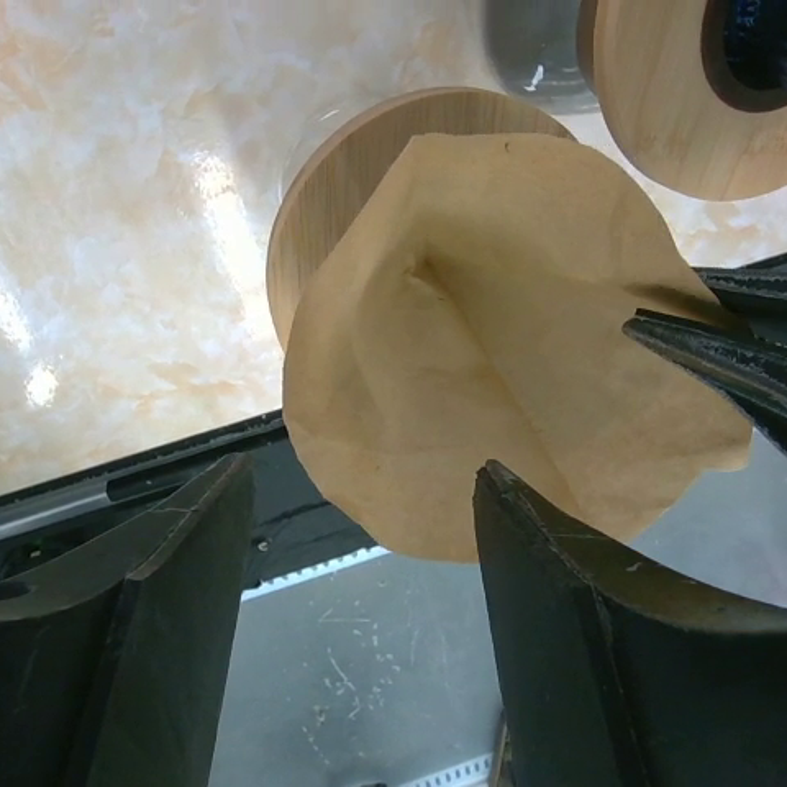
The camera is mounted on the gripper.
- how far left or right do the fingers have to go to be in line with the filter at pixel (512, 363)
Round it.
- right: 0.05 metres
- How far the fingers are from the wooden collar at pixel (333, 197)? Round it.
- approximately 0.09 metres
- How far must I push the gripper forward so the fingertips line up with the filter at pixel (512, 363)? Round it.
- approximately 0.05 metres
